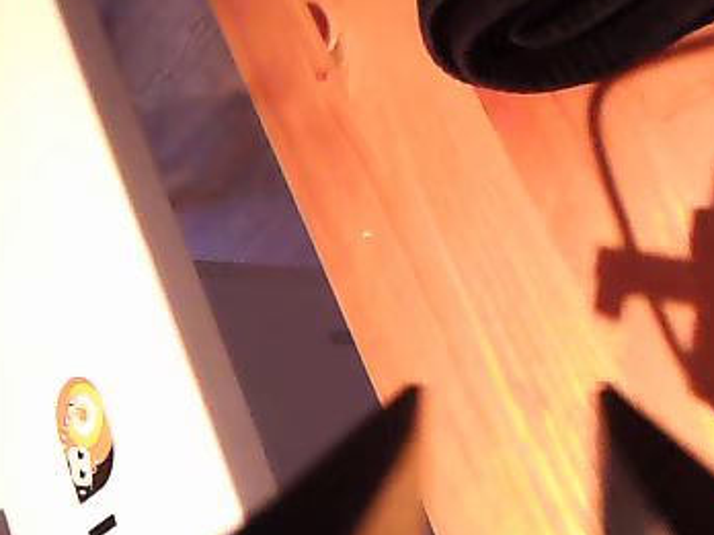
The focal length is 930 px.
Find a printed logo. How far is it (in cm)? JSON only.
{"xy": [81, 417], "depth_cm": 39.0}
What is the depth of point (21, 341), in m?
0.416
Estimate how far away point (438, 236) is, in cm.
30.5
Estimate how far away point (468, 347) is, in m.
0.296
